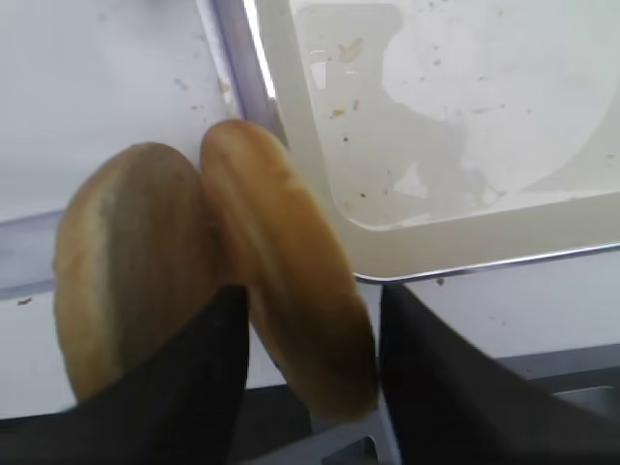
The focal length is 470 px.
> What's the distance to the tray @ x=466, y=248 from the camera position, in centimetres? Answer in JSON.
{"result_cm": 17}
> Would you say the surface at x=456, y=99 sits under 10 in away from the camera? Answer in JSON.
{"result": true}
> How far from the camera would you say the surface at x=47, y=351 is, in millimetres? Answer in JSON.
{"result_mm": 226}
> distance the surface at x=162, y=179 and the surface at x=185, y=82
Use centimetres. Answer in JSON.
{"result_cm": 5}
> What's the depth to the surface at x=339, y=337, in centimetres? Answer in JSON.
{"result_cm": 11}
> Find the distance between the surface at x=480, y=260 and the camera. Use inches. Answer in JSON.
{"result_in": 7}
